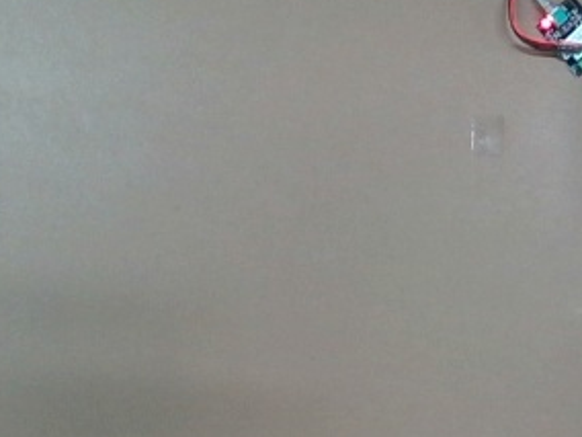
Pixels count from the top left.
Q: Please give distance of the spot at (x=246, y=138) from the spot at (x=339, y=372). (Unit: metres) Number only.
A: 0.187
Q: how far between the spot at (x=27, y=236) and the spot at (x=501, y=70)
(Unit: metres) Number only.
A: 0.370
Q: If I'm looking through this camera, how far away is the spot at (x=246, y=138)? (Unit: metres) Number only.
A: 0.606
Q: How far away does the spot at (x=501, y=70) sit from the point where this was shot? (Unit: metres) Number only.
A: 0.578
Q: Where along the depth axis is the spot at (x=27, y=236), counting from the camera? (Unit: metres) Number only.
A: 0.629
